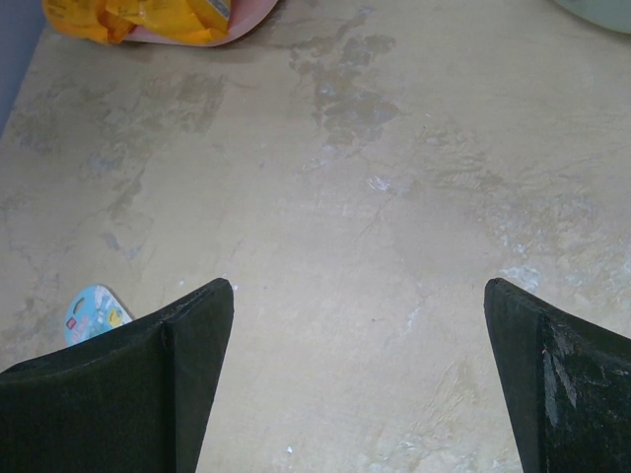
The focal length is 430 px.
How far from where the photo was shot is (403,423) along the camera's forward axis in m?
0.35

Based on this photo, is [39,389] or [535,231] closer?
[39,389]

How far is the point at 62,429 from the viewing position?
0.07 meters

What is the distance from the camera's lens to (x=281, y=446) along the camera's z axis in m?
0.39

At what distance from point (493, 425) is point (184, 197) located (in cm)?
40.0

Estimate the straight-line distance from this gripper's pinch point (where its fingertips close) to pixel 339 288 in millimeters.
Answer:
260

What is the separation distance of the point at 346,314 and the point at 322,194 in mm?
125

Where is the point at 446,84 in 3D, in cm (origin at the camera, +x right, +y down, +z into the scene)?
(13.0, -15.1, 41.5)

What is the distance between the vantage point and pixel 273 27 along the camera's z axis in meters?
0.53

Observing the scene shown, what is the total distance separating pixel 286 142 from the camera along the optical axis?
18.75 inches

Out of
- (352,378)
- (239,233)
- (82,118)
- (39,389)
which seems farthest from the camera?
(82,118)

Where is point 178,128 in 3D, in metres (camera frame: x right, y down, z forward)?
(-0.166, -0.133, 0.550)

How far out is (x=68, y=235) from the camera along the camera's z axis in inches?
22.88

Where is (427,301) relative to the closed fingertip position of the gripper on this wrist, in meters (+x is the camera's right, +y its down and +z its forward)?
(0.084, 0.039, 0.219)

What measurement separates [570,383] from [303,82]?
0.46 m

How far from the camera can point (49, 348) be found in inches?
21.29

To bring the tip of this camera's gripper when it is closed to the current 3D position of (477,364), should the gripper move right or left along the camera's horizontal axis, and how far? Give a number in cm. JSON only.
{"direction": "right", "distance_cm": 11.8}

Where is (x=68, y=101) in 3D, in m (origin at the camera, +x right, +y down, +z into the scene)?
(-0.352, -0.195, 0.656)

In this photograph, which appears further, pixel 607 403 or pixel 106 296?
pixel 106 296

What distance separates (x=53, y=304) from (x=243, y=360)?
28.3 centimetres

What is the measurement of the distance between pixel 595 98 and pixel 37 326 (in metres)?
0.66

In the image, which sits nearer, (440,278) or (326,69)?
(440,278)

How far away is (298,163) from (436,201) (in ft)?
0.51

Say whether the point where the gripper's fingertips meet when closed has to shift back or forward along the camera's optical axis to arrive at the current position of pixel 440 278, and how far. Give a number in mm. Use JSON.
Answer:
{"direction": "forward", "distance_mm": 220}

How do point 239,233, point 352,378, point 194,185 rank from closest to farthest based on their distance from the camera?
point 352,378 < point 239,233 < point 194,185

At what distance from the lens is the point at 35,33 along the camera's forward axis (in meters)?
0.75

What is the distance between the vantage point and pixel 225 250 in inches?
18.61
